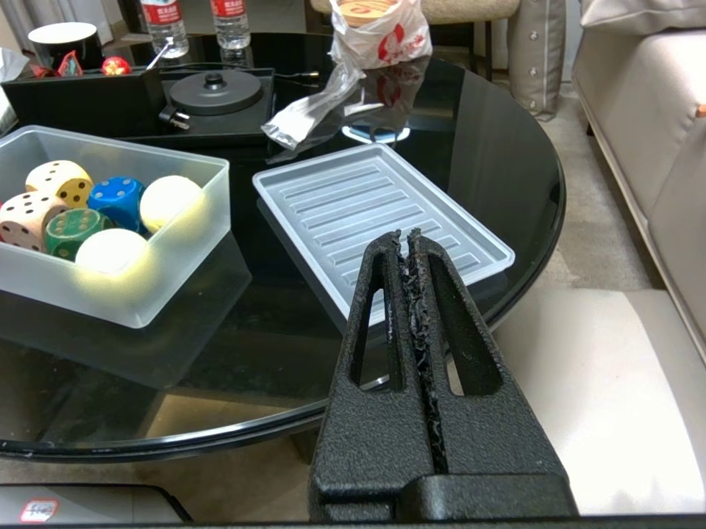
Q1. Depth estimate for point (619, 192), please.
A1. roughly 51.0 inches

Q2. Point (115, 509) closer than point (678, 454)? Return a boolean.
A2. true

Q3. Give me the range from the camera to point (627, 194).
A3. roughly 42.0 inches

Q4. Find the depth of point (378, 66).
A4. roughly 32.8 inches

